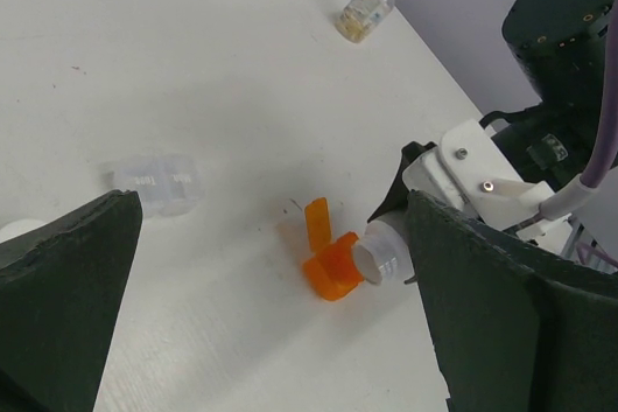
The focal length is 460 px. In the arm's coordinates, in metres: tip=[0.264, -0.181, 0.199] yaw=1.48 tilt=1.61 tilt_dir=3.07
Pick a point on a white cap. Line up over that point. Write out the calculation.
White cap: at (381, 257)
Where the gripper would land: (111, 353)
Error right in the image ≈ 0.162 m
Error up in the image ≈ 0.078 m
Image right, in the arm's axes = (cos(yaw), sin(yaw)) = (cos(1.48), sin(1.48)) = (0.091, 0.996)
Image up, in the arm's axes = (-sin(yaw), cos(yaw)) = (-0.996, 0.091)
Move = error right * image right + error up * image up = 0.162 * (0.091, 0.996) + 0.078 * (-0.996, 0.091) = (-0.063, 0.168) m
Goal = tip + move = (0.264, -0.181) + (-0.063, 0.168) = (0.201, -0.013) m
Distance to move = sqrt((-0.063)^2 + 0.168^2) = 0.179 m
Lined up before the move (within 0.02 m)? 0.179 >= 0.02, so no
